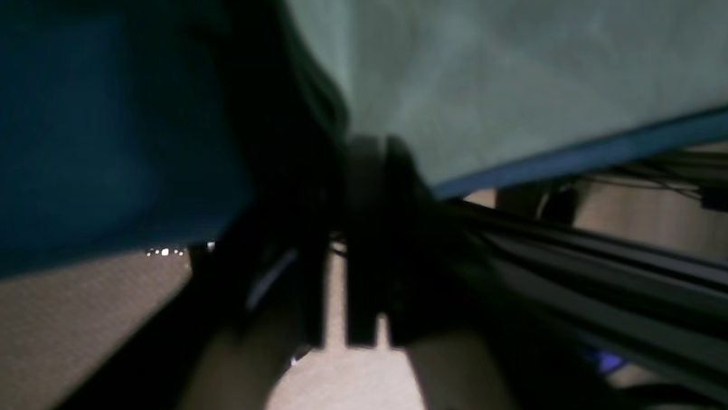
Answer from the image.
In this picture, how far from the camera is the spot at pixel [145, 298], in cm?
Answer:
approximately 80.3cm
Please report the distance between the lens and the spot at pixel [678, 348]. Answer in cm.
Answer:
approximately 27.4cm
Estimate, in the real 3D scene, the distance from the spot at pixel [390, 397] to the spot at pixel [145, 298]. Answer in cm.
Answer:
approximately 65.7cm
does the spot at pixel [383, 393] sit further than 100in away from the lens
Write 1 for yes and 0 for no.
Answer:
0
